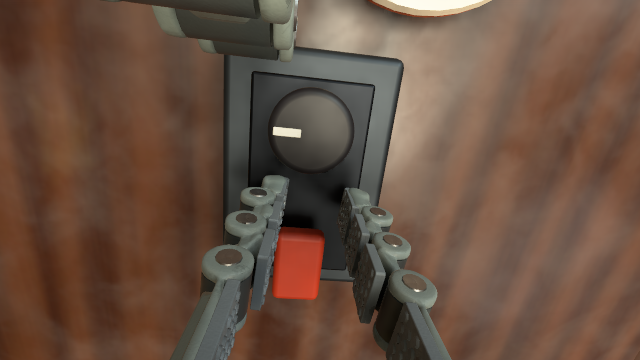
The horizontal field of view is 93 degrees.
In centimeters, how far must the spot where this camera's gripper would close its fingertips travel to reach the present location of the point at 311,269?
4.2

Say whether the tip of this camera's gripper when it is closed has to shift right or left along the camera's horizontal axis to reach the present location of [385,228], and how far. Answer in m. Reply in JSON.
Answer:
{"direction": "right", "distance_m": 0.032}

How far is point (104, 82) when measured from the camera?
0.189 meters

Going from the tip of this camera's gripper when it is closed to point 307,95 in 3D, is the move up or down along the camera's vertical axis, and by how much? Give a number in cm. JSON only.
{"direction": "up", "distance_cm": 5.7}

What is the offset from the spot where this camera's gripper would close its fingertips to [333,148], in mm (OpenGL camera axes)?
(9, 34, 3)

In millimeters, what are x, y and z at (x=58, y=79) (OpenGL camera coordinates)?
(-161, 62, -187)

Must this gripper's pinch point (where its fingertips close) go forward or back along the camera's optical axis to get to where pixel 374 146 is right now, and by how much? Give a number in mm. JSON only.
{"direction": "forward", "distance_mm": 32}

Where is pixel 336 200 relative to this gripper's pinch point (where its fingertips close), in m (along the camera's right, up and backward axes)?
(0.013, 0.006, -0.036)

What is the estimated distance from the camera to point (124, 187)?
212mm

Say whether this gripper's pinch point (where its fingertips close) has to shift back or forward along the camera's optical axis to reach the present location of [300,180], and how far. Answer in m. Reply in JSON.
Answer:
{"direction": "forward", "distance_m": 0.031}

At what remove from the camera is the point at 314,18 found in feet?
0.596

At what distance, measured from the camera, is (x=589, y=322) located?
0.279 metres

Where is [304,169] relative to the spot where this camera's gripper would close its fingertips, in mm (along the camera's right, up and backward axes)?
(-5, 24, 0)

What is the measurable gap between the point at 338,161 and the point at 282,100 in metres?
0.039

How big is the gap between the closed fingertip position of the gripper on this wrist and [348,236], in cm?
2.0

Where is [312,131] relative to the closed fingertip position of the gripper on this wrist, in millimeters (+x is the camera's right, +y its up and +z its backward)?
(-1, 41, 6)

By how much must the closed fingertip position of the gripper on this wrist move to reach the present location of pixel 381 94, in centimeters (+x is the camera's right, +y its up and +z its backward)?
(3.8, 6.7, -2.2)

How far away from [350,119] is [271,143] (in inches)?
1.54

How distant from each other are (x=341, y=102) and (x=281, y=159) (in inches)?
1.54

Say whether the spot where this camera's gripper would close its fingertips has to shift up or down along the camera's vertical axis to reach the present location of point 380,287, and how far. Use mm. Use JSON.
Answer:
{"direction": "down", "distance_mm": 17}
